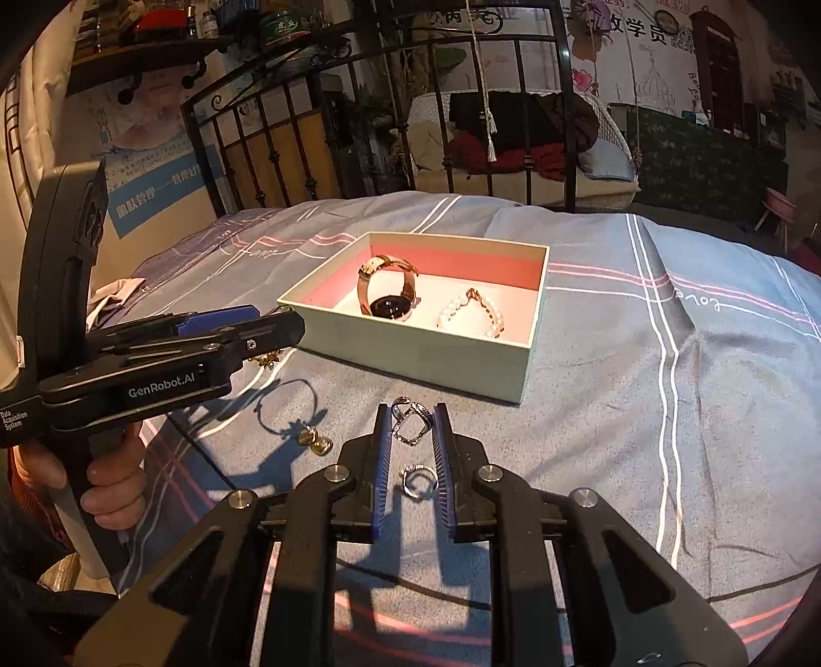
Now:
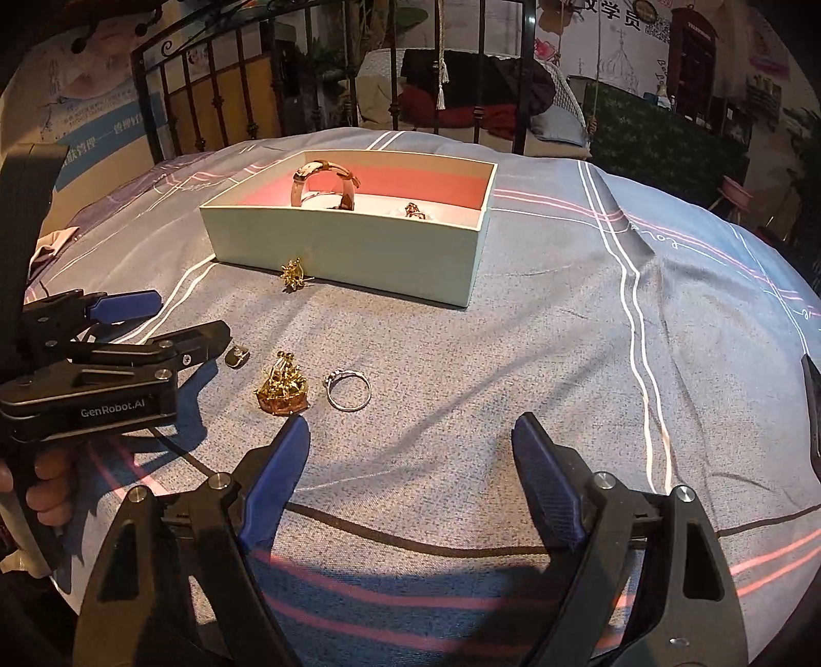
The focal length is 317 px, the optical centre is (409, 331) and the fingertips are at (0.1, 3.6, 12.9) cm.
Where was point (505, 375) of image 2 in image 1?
[545, 470]
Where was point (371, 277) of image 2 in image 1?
[437, 377]
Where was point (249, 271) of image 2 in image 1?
[327, 360]
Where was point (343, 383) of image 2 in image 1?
[416, 476]
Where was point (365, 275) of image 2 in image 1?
[431, 375]
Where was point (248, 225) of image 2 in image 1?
[323, 324]
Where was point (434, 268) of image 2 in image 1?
[492, 373]
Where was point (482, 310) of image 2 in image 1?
[533, 405]
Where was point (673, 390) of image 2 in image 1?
[697, 468]
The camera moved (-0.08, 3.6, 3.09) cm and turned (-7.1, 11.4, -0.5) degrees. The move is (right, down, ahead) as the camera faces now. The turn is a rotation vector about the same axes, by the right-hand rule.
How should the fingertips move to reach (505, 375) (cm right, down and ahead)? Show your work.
Same point in image 1: (545, 470)
Lens distortion: too large to triangulate
Depth ≈ 13.6 cm
Right of the camera ≈ 4.3 cm
Down from the camera ≈ 2.0 cm
From the fingertips = (right, down, depth) − fingertips = (4.3, 2.0, 13.6) − (0.1, 3.6, 12.9) = (4.2, -1.6, 0.7) cm
Between the fingers? maybe
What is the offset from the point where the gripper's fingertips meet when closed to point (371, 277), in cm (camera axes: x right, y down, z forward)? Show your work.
Same point in image 1: (437, 377)
Lens distortion: small
Corrected for the turn = (437, 377) rotated by (7.1, -11.4, 0.5) degrees = (373, 337)
Disparity in y = 337 − 277 = 60 px
Pixels from centre = 337 − 331 = 6 px
Depth = (focal length × move down − pixels from centre × move ahead) / disparity = (317 × 3.6 − 6 × 3.09) / 60 = (1141.2 − 18.54) / 60 = 1122.66 / 60 = 18.7 cm
Right of the camera = (x − centre x) × depth / focal length = (371 − 409) × 18.7 / 317 = -2.2 cm
Down from the camera = (y − centre y) × depth / focal length = (277 − 331) × 18.7 / 317 = -3.2 cm
From the fingertips = (right, down, depth) − fingertips = (-2.2, -3.2, 18.7) − (0.1, 3.6, 12.9) = (-2.3, -6.8, 5.8) cm
Between the fingers? no
